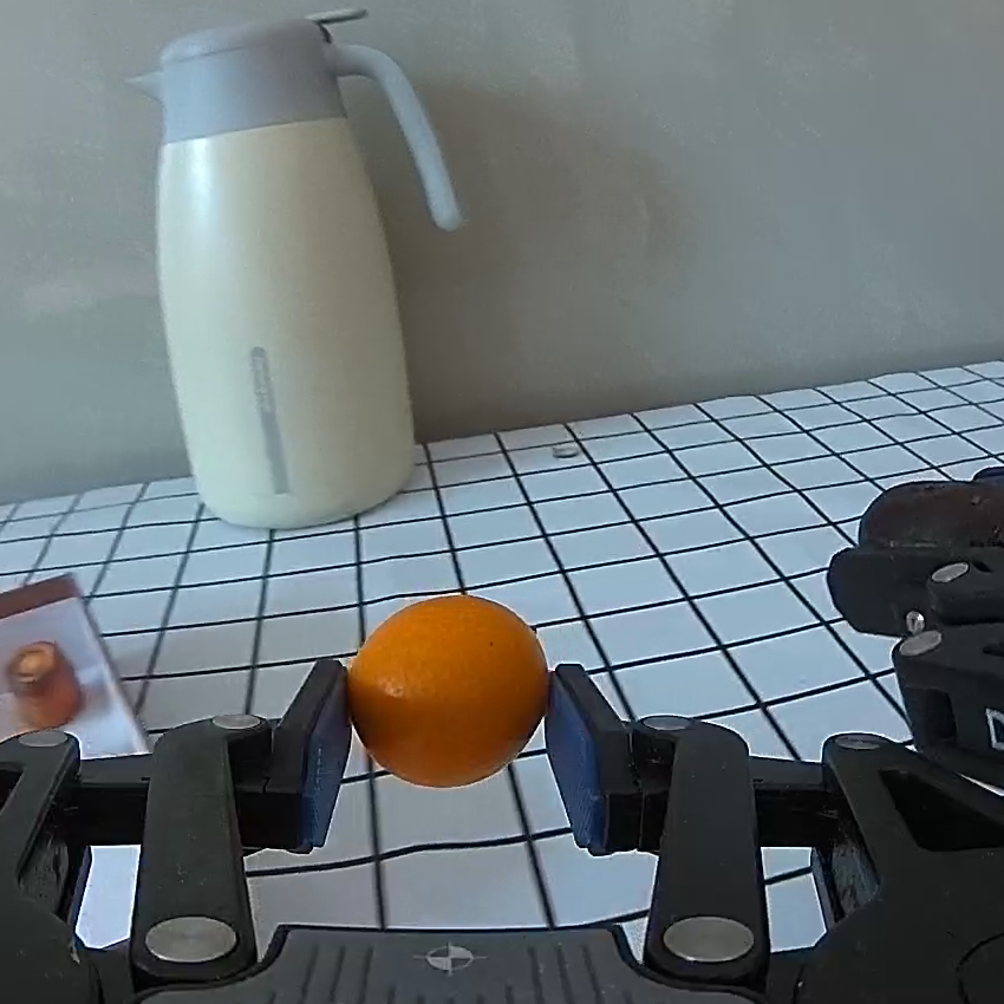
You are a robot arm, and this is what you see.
Q: Guess how far the black grid at pixel column 664, row 543 is from the lens. Use cm.
A: 42.8
Q: Guess how far the small round orange fruit at pixel column 448, row 688 is from the lens. Use cm.
A: 13.8
Q: Guess how far the cream thermos jug at pixel column 271, row 240 is from the lens. Use cm.
A: 43.2
Q: Would a 8 cm slot accommodate the small round orange fruit at pixel column 448, row 688 widthwise? Return a boolean.
A: True
